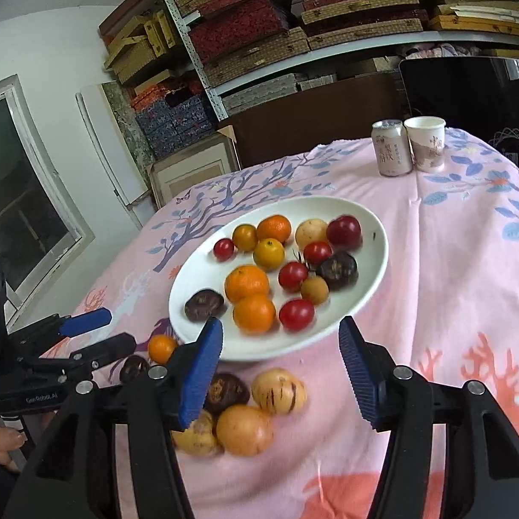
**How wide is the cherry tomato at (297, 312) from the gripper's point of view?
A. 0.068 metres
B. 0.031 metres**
B. 0.031 metres

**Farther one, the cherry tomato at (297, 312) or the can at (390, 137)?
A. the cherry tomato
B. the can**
B. the can

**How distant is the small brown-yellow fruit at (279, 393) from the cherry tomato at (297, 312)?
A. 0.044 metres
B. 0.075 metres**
B. 0.075 metres

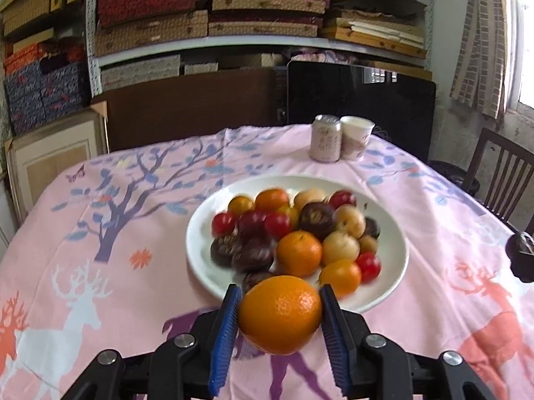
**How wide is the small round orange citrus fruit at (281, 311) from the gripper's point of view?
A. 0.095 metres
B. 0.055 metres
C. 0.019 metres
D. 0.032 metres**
D. 0.032 metres

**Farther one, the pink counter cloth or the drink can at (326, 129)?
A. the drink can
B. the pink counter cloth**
A. the drink can

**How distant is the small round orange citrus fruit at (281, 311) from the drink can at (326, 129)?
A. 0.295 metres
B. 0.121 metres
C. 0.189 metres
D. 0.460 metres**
D. 0.460 metres

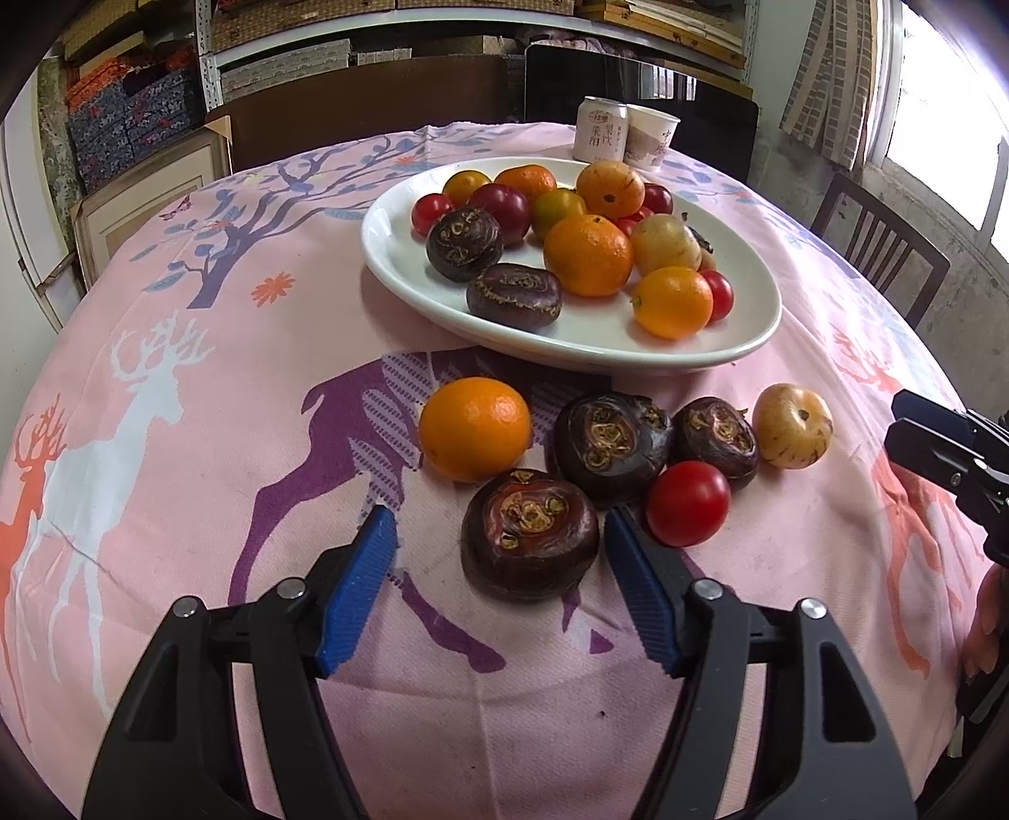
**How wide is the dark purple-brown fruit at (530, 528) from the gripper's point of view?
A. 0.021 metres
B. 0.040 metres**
B. 0.040 metres

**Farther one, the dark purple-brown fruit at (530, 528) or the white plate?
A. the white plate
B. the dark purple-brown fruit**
A. the white plate

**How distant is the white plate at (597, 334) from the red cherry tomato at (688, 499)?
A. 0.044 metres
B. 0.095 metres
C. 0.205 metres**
B. 0.095 metres

